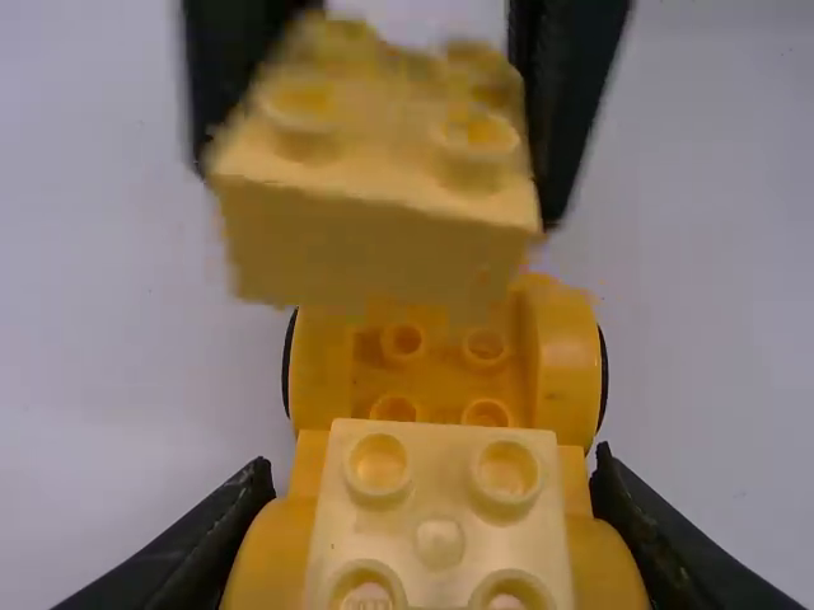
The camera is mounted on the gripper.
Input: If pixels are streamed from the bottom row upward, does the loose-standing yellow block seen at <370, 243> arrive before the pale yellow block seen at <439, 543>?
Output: No
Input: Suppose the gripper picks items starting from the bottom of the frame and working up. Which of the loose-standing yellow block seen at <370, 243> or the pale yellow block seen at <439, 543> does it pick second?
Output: The loose-standing yellow block
